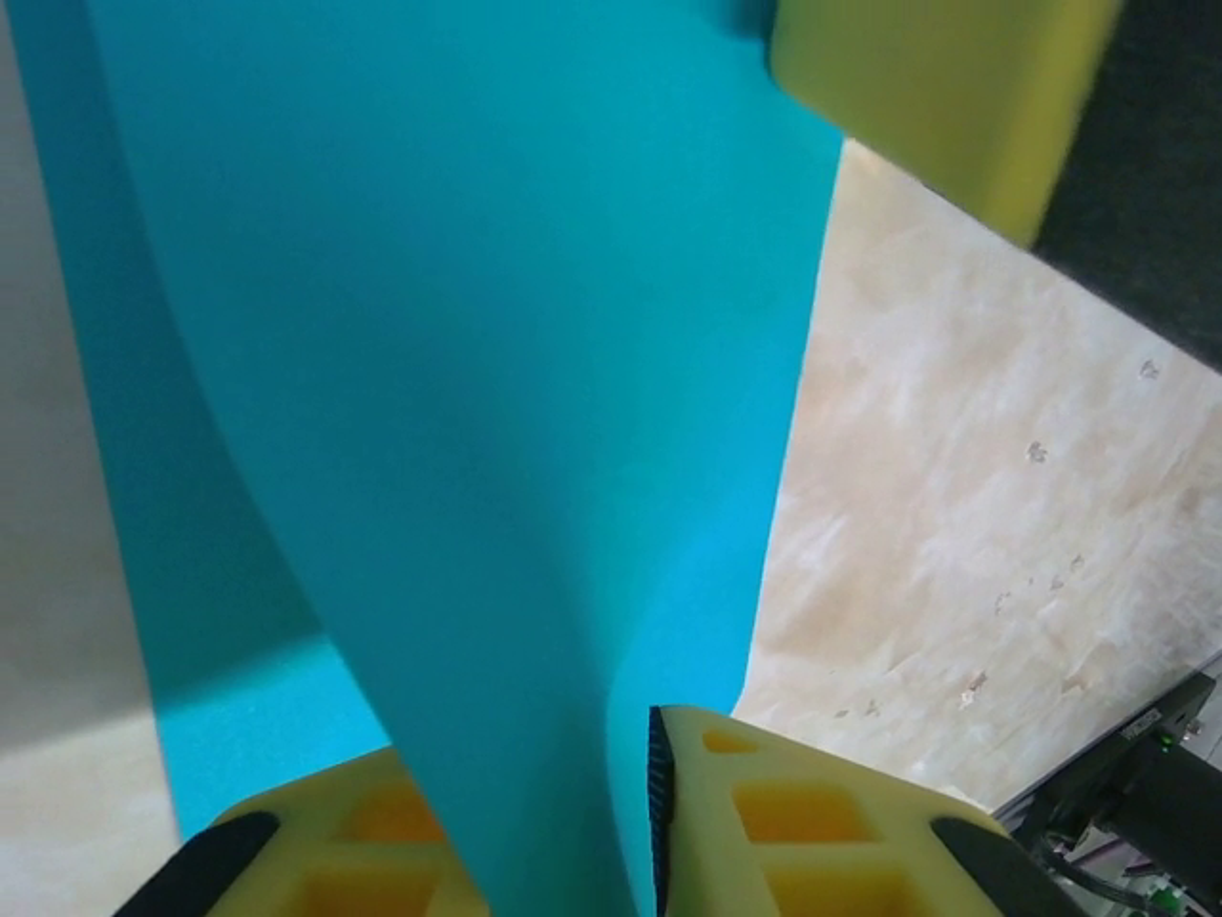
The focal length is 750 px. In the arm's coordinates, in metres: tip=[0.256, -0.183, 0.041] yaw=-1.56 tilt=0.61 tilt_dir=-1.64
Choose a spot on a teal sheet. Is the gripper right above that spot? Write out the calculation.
Teal sheet: pixel (482, 256)
Going straight down, the gripper lands at: (494, 612)
Offset right in the picture ≈ -0.001 m
Offset up in the picture ≈ 0.055 m
Picture right, in the arm's axes = (cos(yaw), sin(yaw)) = (cos(-1.56), sin(-1.56)) = (0.011, -1.000)
Picture up, in the arm's axes = (-sin(yaw), cos(yaw)) = (1.000, 0.011)
Move = offset right × picture right + offset up × picture up = -0.001 × (0.011, -1.000) + 0.055 × (1.000, 0.011) = (0.055, 0.002) m
New position = tip + move = (0.256, -0.183) + (0.055, 0.002) = (0.311, -0.181) m
Distance to move = √(0.055² + 0.002²) = 0.055 m
Lined up (within 0.02 m)? 0.055 ≥ 0.02, so no
